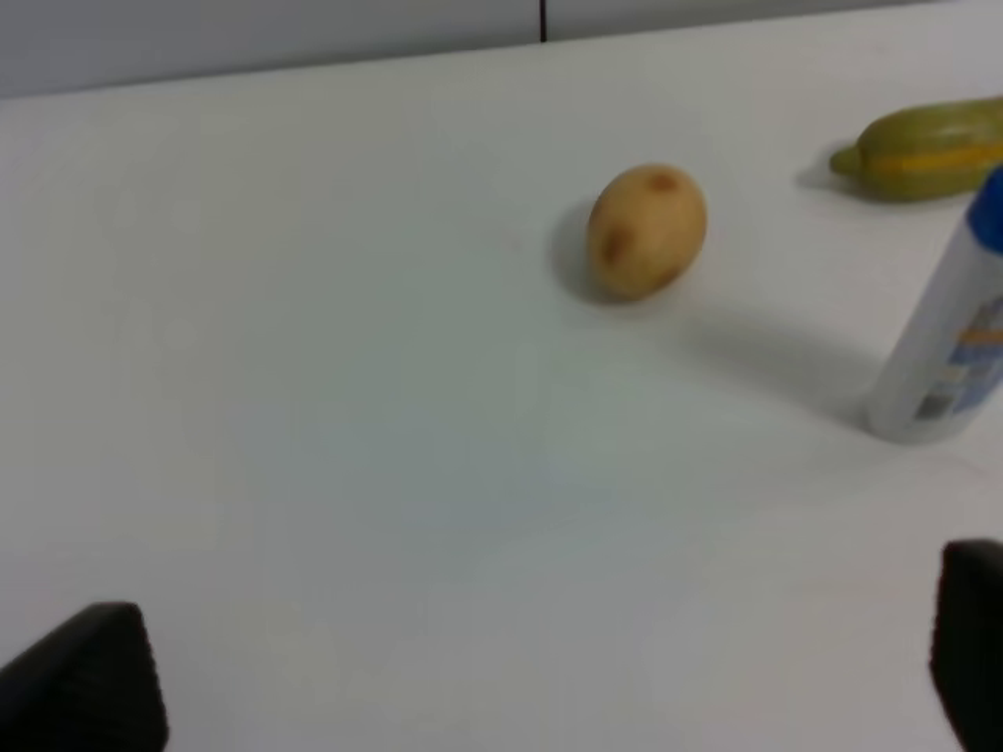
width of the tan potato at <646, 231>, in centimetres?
5.8 cm

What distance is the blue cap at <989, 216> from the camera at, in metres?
0.307 m

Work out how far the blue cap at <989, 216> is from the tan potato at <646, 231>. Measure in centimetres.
16.9 cm

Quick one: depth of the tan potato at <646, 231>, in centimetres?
45.1 cm

